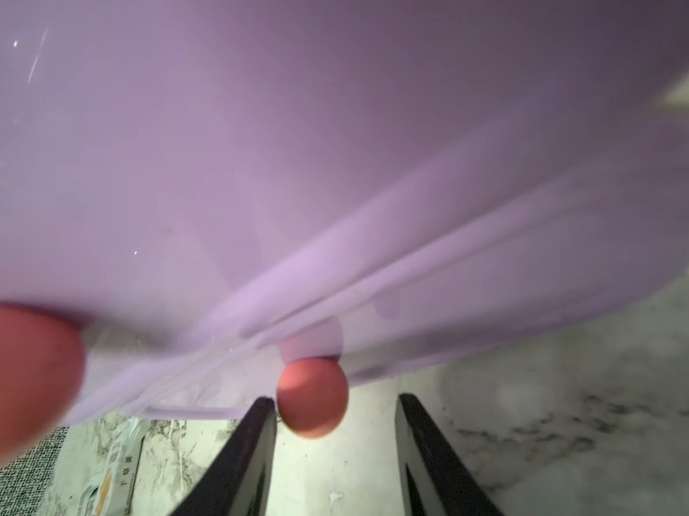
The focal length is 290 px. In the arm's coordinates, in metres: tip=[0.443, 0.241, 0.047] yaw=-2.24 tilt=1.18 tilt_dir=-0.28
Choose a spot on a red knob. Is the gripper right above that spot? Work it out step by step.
Red knob: at (311, 394)
Going straight down, the gripper lands at: (335, 415)
Error right in the image ≈ 0.001 m
Error up in the image ≈ 0.003 m
Image right, in the arm's axes = (cos(yaw), sin(yaw)) = (cos(-2.24), sin(-2.24)) = (-0.620, -0.784)
Image up, in the arm's axes = (-sin(yaw), cos(yaw)) = (0.784, -0.620)
Move = error right · image right + error up · image up = 0.001 · (-0.620, -0.784) + 0.003 · (0.784, -0.620) = (0.002, -0.003) m
Target = tip + move = (0.443, 0.241) + (0.002, -0.003) = (0.445, 0.238) m
Length of the move = √(0.002² + (-0.003)²) = 0.004 m
Lined up (within 0.02 m)? 0.004 < 0.02, so yes
